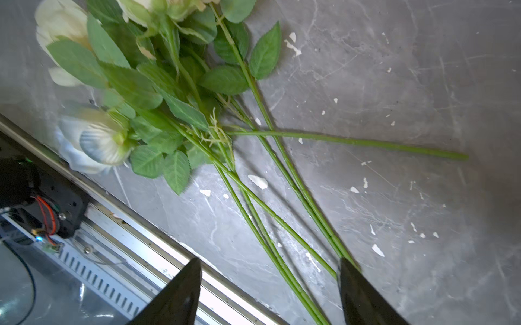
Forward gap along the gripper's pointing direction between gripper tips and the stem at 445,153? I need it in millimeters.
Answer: 114 millimeters
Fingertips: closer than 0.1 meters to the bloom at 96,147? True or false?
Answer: False
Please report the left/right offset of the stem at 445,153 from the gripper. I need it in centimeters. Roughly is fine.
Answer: Right: 19 centimeters
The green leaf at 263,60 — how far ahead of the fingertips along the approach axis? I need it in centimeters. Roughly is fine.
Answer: 16 centimeters
